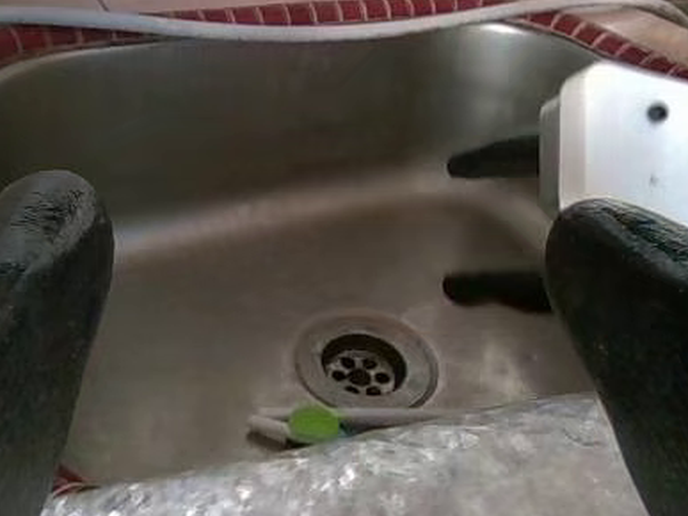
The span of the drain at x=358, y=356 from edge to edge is 8.6 cm.
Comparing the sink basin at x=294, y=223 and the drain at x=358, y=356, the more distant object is the sink basin.
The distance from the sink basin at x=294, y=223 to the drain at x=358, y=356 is 12.0 cm.
